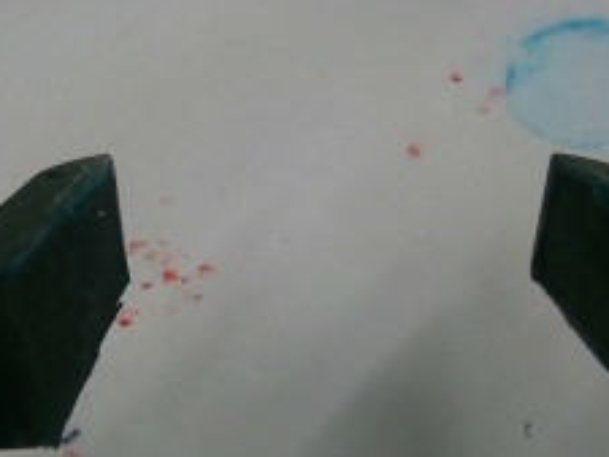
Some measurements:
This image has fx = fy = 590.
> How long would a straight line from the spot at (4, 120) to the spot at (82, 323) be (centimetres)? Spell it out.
Sixteen centimetres
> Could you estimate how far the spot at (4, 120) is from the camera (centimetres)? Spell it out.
Twenty-two centimetres
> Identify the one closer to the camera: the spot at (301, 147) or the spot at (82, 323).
The spot at (82, 323)
